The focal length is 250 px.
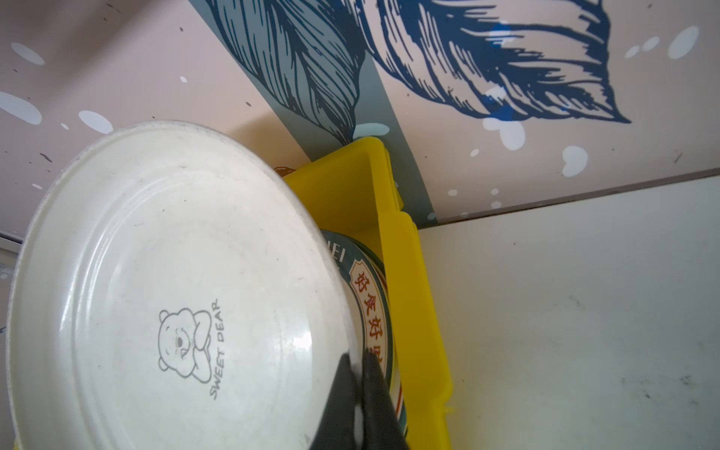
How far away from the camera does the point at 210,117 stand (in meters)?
0.202

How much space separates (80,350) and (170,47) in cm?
17.8

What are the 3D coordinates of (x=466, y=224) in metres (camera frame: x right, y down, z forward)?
(0.099, 0.002, 0.234)

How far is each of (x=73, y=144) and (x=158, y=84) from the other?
0.442 feet

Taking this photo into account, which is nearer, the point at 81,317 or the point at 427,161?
the point at 81,317

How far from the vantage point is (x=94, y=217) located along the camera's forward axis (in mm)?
138

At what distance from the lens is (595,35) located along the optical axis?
13.8 centimetres

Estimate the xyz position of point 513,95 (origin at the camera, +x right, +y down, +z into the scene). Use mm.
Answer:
(102, -78, 167)

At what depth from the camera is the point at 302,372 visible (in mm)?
107

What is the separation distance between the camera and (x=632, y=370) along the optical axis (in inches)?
5.72

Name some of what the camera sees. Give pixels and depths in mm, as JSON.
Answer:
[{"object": "wall", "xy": [506, 163], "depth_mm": 208}]

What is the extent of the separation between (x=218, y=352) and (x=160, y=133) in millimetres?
102

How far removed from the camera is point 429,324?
0.117 metres

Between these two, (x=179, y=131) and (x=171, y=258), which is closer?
(x=179, y=131)

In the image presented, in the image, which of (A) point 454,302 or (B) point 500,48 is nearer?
(B) point 500,48

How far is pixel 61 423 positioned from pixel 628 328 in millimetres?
326

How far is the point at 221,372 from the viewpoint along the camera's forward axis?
0.405 ft

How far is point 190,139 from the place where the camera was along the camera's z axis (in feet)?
0.374
